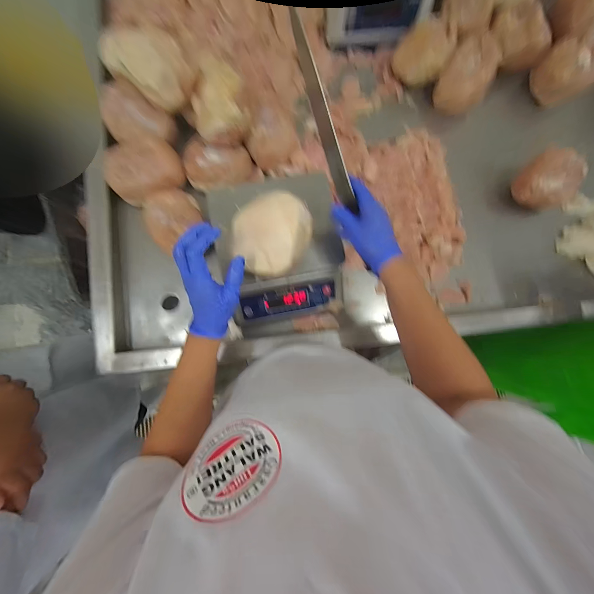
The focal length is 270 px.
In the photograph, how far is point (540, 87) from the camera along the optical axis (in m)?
0.707

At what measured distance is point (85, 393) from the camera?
2.029 feet

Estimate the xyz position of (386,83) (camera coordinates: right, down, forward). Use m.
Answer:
(0.219, -0.521, 0.660)

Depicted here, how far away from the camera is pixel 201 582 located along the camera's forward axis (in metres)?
0.156

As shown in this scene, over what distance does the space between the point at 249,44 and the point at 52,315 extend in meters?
1.452

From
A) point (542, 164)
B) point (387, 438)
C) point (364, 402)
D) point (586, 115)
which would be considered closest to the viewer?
point (387, 438)

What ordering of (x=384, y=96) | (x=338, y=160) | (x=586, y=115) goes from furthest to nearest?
1. (x=586, y=115)
2. (x=384, y=96)
3. (x=338, y=160)

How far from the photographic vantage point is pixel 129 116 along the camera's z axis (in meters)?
0.526

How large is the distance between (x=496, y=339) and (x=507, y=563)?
1.071 metres

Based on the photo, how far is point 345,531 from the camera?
158 millimetres

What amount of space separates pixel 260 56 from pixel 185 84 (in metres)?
0.208

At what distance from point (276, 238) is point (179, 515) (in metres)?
0.323

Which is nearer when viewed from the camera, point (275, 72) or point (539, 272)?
point (275, 72)

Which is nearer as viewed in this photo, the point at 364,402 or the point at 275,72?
the point at 364,402

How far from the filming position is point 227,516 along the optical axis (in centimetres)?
18.8

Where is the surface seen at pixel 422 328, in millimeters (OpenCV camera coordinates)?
(171, 42, 367)

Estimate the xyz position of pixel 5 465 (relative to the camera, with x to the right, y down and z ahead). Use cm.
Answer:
(-37.0, 21.4, 34.4)

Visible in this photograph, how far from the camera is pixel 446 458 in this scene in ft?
0.655

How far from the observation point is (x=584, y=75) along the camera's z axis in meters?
0.645

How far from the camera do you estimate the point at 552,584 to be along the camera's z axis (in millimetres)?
137

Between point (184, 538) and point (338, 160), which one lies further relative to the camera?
point (338, 160)

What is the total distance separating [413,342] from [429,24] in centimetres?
69.5

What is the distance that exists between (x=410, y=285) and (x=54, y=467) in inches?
28.62
